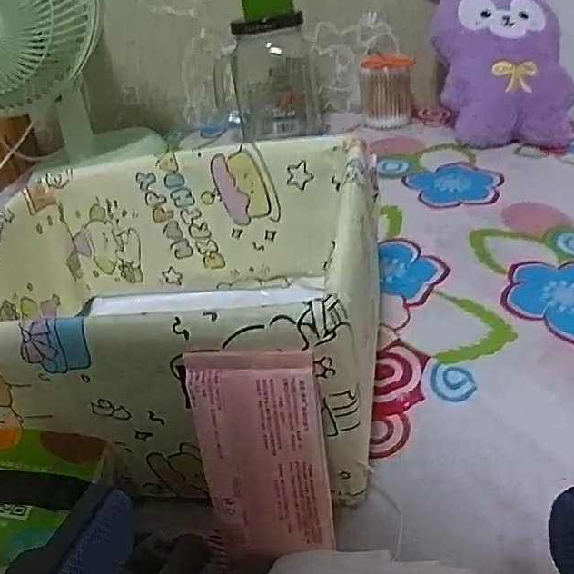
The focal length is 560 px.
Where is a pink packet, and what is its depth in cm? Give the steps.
Location: (268, 452)
Edge pixels: (201, 459), (325, 443)
Size in pixels = sqrt((325 - 201)^2 + (459 - 443)^2) = 125 px
Actual size: about 4.0 cm
Depth = focal length * actual size / size in pixels = 560 * 4.0 / 125 = 17.9 cm
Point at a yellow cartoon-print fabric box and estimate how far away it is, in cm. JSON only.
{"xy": [54, 351], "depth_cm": 17.0}
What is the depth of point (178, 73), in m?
0.626
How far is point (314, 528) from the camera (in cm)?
17.9
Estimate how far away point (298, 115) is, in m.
0.517
